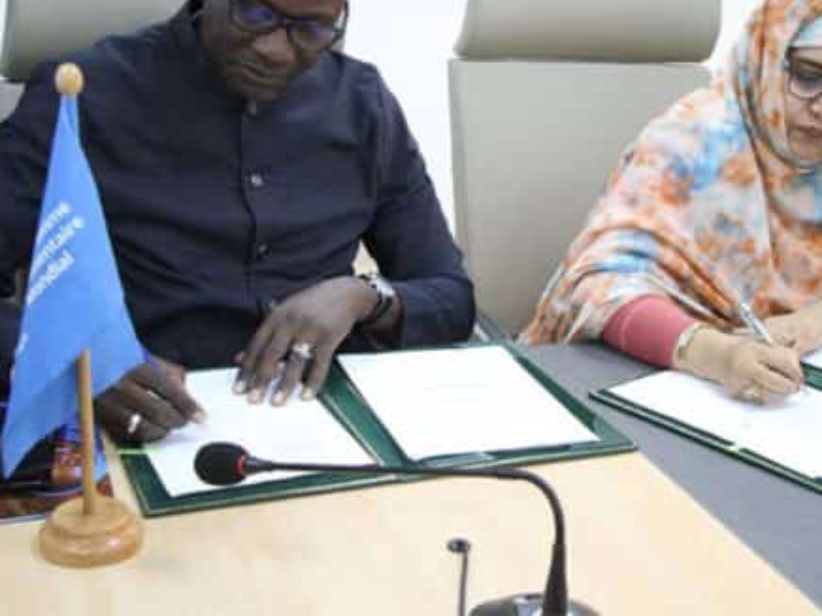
[request] Give me the depth of the dark green document binder near (374, 445).
[reply] 1.62 meters
[request] Out of the open document folder near (374, 426) and the spot at pixel (794, 230), which is closer in?
[reply] the open document folder near (374, 426)
[request] Can you tell if the white document page near (775, 424) is closer to the camera than the spot at pixel (185, 323)?
[reply] yep
[request] How far does the spot at pixel (298, 488) lie from the point of view of this shot?
[reply] 1.54 meters
[request] Say the depth of the black-framed glasses near (274, 19).
[reply] 1.87 meters
[request] For the log: distance between the black-framed glasses near (274, 19) and the dark green document binder near (374, 445)?
[reply] 0.49 meters
